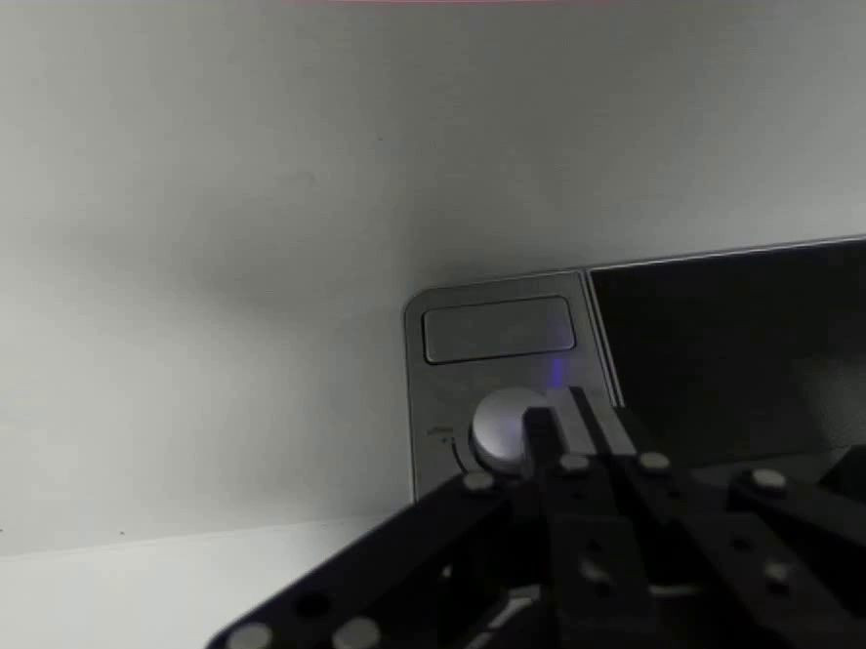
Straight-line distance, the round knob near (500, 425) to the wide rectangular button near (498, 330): 5 cm.
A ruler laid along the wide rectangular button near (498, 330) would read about 6 cm.
